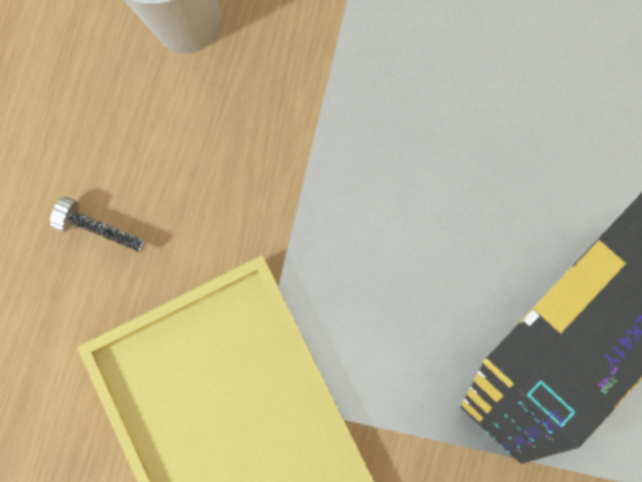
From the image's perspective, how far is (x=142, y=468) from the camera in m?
0.79

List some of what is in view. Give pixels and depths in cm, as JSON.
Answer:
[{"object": "bolt", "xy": [72, 216], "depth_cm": 82.9}]

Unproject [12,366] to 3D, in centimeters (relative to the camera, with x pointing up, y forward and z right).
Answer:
(-8.7, 82.6, -21.4)

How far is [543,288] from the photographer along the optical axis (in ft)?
2.65

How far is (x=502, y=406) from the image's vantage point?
598mm

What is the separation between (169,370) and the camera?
2.669 feet

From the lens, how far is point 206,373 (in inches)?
31.93

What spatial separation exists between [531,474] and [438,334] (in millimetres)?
112

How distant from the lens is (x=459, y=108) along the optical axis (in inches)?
33.03

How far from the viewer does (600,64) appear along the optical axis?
2.748 feet

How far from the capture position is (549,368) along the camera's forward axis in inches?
20.00

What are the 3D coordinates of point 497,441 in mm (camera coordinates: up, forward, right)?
(-134, 785, 118)
